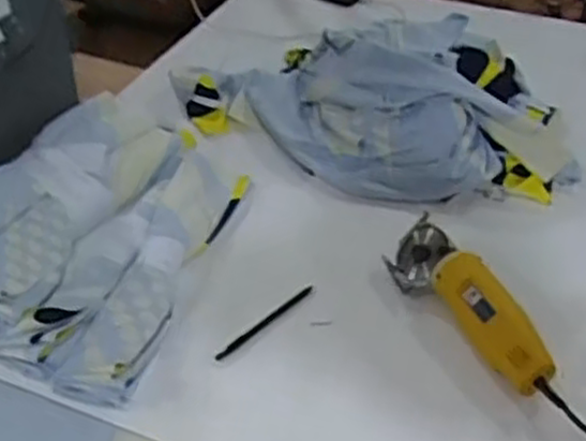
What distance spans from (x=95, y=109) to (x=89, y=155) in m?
0.105

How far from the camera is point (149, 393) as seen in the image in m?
0.797

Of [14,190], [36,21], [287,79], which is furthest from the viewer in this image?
[287,79]

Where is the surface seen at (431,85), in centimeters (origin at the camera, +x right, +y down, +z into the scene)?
(17.5, -17.1, 103.0)

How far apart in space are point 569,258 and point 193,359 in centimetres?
46.4

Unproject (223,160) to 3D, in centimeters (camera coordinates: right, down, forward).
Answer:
(-9.0, -7.8, 107.7)

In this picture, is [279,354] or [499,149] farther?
[499,149]

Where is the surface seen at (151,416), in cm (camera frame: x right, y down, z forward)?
(-13.2, 18.4, 78.0)

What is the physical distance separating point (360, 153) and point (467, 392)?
1.266 feet

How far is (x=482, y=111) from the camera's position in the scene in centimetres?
104.0

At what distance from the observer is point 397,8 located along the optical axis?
1.489 meters

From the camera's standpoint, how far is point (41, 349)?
0.808 m

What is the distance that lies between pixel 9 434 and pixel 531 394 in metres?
0.488

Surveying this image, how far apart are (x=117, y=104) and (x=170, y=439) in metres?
0.518

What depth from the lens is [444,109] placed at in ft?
3.382

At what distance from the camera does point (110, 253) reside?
3.007 feet

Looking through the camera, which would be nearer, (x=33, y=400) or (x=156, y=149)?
(x=33, y=400)

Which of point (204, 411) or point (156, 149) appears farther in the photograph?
point (156, 149)

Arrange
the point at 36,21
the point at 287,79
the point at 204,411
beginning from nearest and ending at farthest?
the point at 204,411
the point at 36,21
the point at 287,79

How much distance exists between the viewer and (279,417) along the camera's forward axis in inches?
30.88

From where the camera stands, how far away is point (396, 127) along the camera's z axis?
1.040 meters

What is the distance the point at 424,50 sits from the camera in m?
1.057

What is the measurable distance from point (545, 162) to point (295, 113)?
353 mm
